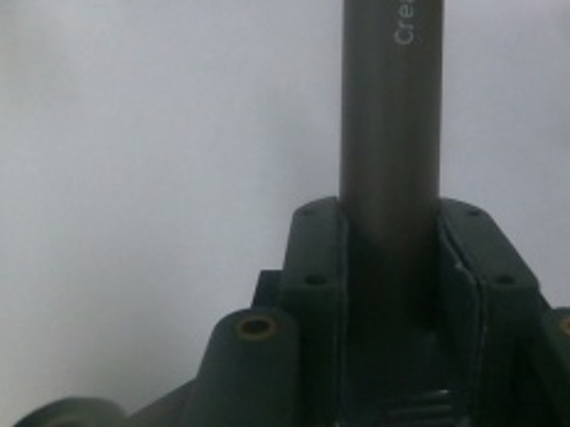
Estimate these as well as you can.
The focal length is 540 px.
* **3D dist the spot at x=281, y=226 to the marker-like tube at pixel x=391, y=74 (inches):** 5.5
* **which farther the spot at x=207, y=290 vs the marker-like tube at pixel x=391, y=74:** spot at x=207, y=290
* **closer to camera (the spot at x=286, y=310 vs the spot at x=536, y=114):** spot at x=286, y=310
